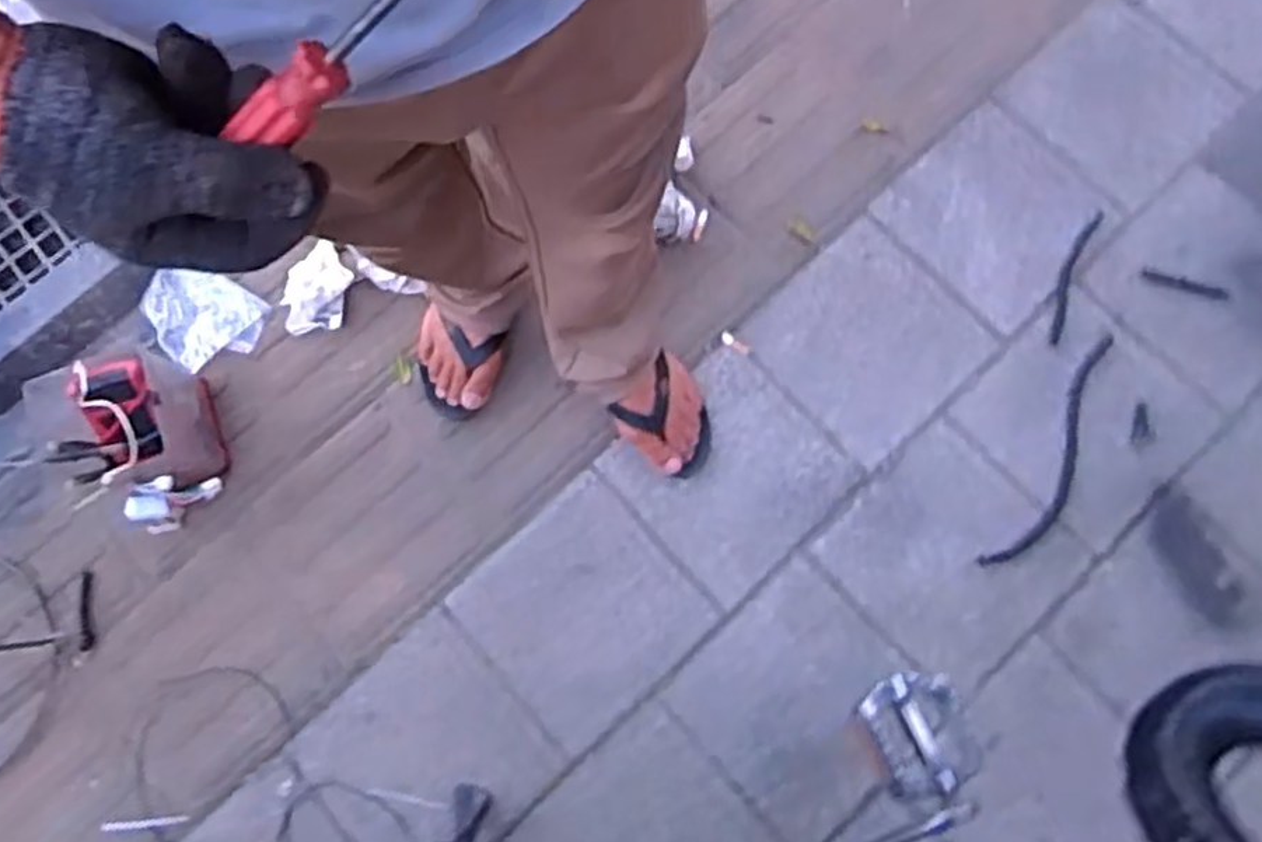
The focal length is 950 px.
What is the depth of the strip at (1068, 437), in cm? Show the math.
Opposite edges: (1113, 338), (994, 566)
Real span ≈ 32.0 cm
Span in pixels = √((1113 − 994)² + (566 − 338)²) = 257 px
Depth = focal length × real span / span in pixels = 950 × 32.0 / 257 = 118.3 cm
